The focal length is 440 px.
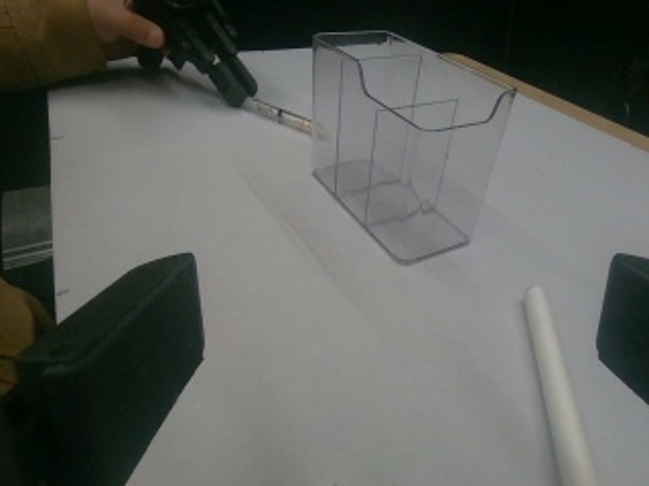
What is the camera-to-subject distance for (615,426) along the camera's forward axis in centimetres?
18.4

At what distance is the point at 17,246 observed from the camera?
1252mm

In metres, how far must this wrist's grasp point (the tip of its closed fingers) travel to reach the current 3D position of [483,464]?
0.110

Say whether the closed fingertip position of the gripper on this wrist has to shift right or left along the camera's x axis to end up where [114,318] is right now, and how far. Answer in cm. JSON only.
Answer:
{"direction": "left", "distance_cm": 4.5}

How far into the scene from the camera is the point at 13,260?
1.204m

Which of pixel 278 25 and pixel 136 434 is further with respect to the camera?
pixel 278 25

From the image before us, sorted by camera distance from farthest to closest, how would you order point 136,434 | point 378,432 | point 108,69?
1. point 108,69
2. point 378,432
3. point 136,434

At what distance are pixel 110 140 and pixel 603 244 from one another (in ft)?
1.261

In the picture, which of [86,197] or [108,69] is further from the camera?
[108,69]

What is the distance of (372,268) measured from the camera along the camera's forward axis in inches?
10.25

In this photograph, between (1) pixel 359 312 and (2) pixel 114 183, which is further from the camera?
(2) pixel 114 183

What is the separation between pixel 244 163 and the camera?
1.158ft

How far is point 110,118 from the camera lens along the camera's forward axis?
40.4 cm

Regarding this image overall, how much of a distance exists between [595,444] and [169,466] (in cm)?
17.1

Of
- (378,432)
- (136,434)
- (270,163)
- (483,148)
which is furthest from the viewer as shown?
(270,163)

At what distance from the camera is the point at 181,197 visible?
310mm

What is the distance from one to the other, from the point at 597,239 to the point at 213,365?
0.263m

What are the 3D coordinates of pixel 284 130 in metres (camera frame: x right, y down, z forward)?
(-0.035, -0.103, 0.406)

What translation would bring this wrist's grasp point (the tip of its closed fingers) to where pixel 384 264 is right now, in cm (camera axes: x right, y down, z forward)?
(2.0, 0.6, 15.2)

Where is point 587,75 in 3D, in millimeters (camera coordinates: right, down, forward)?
(1052, -670, 1688)

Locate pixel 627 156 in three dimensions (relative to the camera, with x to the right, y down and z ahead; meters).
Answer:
(0.294, -0.084, 0.406)

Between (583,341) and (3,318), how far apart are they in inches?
12.09

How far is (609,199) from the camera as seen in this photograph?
340 millimetres

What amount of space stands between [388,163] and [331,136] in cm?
6.6

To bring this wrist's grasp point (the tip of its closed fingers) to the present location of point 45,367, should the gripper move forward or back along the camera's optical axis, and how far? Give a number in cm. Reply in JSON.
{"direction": "back", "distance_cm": 5.9}

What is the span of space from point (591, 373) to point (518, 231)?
0.117m

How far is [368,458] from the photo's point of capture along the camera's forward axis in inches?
6.71
